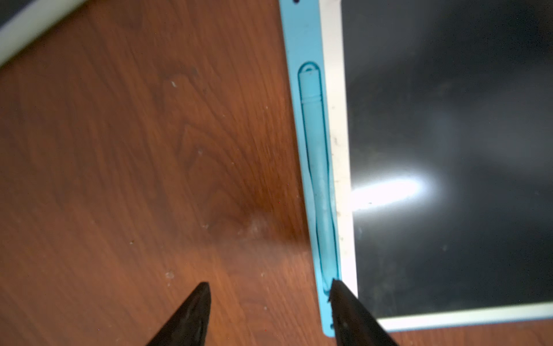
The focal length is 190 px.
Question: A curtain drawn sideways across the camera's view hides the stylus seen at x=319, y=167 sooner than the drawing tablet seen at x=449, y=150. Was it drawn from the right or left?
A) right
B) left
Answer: B

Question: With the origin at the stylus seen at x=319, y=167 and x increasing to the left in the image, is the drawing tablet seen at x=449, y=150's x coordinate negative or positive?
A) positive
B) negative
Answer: B

